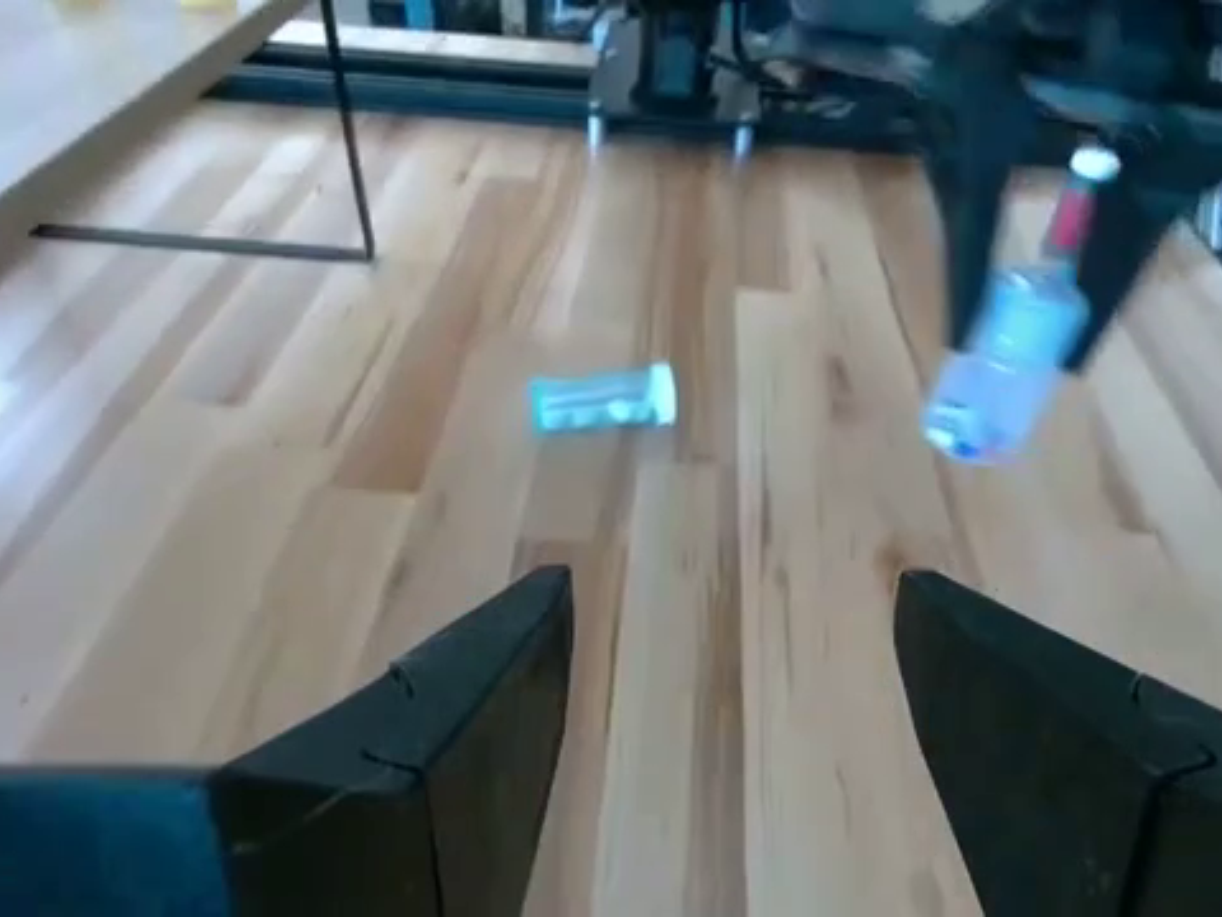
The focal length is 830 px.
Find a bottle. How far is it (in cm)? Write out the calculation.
Location: (994, 385)
Endpoints: (988, 282), (1081, 330)
Size in pixels = sqrt((1081 - 988)^2 + (330 - 282)^2) = 105 px
Actual size: about 3.5 cm
Distance from the camera = focal length * actual size / size in pixels = 830 * 3.5 / 105 = 27.7 cm
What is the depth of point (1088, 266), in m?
0.269
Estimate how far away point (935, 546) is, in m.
0.336
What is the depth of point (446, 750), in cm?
6.1
